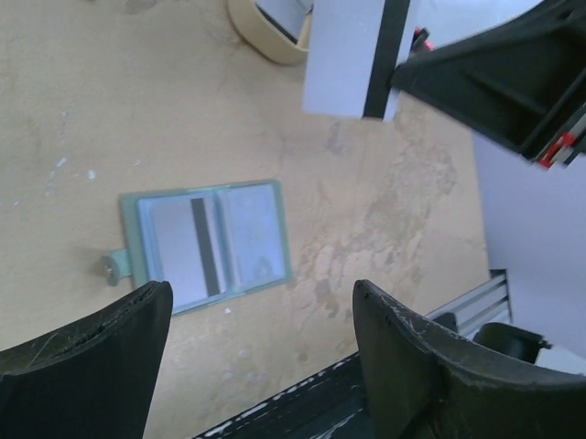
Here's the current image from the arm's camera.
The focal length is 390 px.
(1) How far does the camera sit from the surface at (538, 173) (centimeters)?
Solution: 64.2 centimeters.
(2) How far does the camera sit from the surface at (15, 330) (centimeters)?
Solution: 25.5 centimeters.
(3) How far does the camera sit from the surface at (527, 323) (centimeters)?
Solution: 70.8 centimeters.
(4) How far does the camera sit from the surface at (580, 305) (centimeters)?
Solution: 63.9 centimeters.
